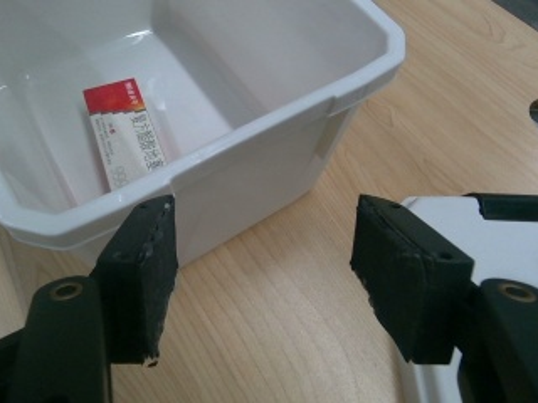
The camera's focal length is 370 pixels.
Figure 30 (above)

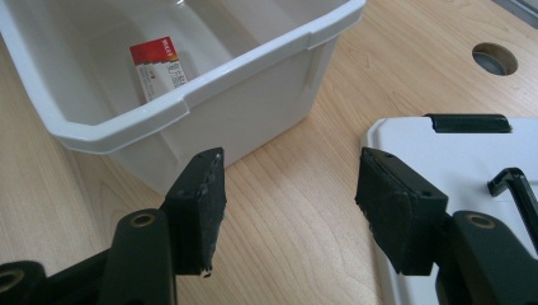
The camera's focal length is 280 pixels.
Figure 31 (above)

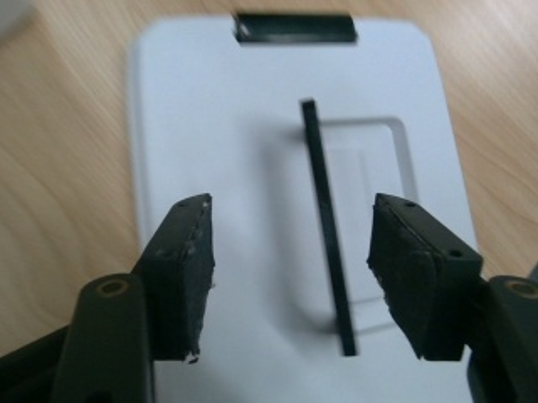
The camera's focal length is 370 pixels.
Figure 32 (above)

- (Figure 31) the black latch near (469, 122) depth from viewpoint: 242mm
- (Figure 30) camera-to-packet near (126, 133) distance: 247mm
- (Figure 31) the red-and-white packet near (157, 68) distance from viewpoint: 256mm
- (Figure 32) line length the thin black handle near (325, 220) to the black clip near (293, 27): 112mm
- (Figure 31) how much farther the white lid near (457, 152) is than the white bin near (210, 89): 99mm
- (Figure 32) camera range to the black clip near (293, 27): 199mm
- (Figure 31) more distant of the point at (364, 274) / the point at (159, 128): The point at (364, 274)
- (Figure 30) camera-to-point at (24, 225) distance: 108mm
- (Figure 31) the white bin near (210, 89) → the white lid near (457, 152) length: 212mm
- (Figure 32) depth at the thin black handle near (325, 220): 156mm
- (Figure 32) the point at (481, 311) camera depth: 70mm
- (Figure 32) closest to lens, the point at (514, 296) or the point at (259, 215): The point at (514, 296)
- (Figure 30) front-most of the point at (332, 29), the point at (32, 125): The point at (332, 29)
